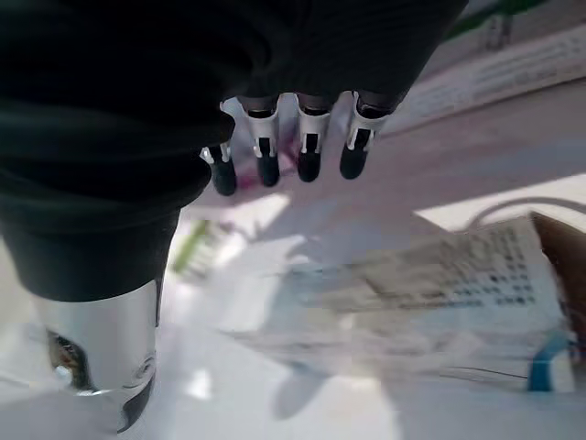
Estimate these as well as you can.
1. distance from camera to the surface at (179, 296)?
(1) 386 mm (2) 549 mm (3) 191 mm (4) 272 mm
4
